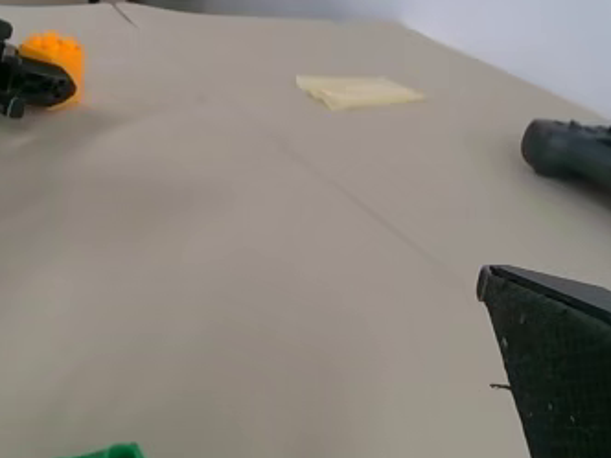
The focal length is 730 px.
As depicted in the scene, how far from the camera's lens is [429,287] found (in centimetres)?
37.1

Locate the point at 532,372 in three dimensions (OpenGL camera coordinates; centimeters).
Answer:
(2.8, -1.8, -9.4)

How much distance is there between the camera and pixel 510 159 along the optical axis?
575 millimetres

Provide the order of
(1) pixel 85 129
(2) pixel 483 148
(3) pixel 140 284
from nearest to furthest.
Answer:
1. (3) pixel 140 284
2. (1) pixel 85 129
3. (2) pixel 483 148

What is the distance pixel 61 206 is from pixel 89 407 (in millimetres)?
146

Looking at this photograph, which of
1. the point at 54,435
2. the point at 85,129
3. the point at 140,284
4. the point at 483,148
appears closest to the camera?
the point at 54,435

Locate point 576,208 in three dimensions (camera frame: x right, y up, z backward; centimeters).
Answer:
(17.8, 1.3, -50.9)

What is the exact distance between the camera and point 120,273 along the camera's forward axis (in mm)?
317

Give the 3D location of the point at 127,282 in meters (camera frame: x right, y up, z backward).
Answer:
(-0.078, -0.023, -0.312)

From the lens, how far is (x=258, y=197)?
419 mm

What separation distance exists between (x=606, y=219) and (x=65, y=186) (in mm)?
345

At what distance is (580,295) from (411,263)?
0.302 metres

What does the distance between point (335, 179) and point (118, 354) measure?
9.09 inches

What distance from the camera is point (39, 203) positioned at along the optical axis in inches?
13.96

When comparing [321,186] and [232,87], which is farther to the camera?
[232,87]

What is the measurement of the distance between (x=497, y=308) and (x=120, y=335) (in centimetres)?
20.3

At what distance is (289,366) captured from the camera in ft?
0.940

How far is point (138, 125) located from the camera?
0.474 metres

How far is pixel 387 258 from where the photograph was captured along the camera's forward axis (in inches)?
15.31

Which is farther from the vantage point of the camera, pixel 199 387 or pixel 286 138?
pixel 286 138

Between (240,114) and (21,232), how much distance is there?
0.241m

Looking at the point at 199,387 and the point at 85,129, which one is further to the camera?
the point at 85,129

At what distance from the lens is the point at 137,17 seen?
71.0cm
